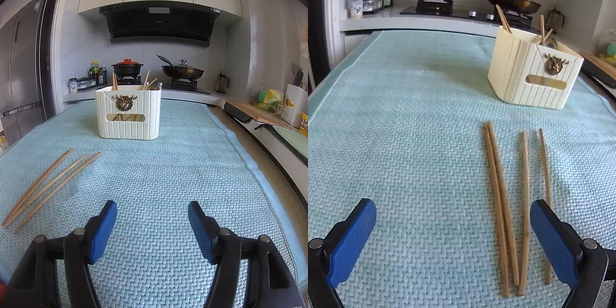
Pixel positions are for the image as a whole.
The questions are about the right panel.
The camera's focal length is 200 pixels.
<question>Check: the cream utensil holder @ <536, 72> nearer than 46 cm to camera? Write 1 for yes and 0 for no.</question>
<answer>1</answer>
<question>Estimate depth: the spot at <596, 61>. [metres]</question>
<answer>That's 0.619 m.</answer>
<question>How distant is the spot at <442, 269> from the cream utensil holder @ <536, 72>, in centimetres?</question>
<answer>That's roughly 33.0 cm.</answer>
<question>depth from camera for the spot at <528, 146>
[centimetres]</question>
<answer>It's about 29.1 cm away.</answer>
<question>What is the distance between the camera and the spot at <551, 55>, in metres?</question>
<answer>Estimated at 0.299 m.</answer>
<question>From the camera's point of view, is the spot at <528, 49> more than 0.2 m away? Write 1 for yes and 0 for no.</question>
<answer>1</answer>
